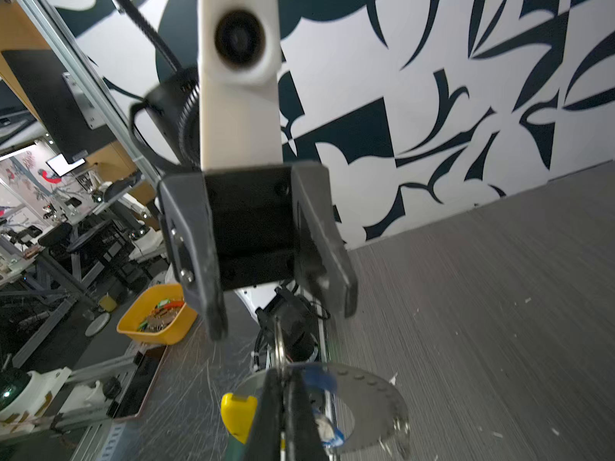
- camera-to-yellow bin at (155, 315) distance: 74 cm
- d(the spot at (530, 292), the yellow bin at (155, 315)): 88 cm
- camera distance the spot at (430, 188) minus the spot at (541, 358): 31 cm
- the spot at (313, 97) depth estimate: 56 cm
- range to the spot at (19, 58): 45 cm
